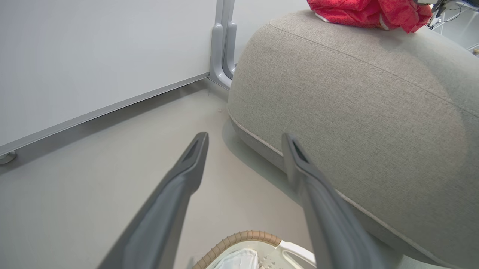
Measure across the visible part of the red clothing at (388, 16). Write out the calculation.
True size ≈ 15.9 cm
Endpoints: (322, 16), (430, 16)
Size in the image = 430 − 322 = 108 px
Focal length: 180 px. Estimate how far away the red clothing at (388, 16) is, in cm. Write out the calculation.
Depth = focal length × true size / size in the image = 180 × 15.9 / 108 = 26.5 cm
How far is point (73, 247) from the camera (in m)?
0.286
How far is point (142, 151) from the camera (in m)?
0.449
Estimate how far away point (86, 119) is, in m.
0.408
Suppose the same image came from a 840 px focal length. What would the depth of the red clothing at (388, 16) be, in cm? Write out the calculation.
Depth = focal length × true size / size in the image = 840 × 15.9 / 108 = 123.7 cm
